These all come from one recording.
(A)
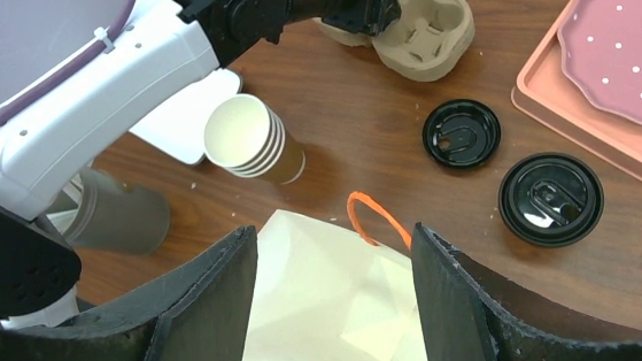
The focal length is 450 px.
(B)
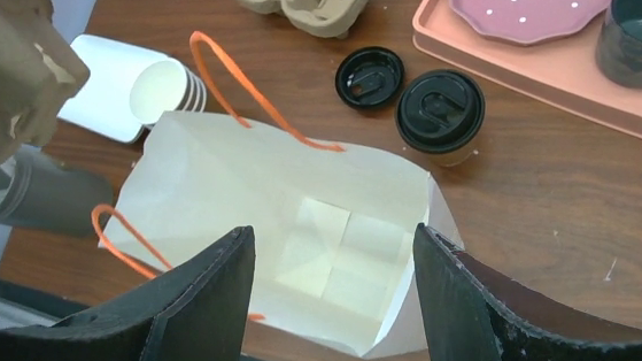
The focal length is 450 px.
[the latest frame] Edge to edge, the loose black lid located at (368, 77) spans 8.7 centimetres.
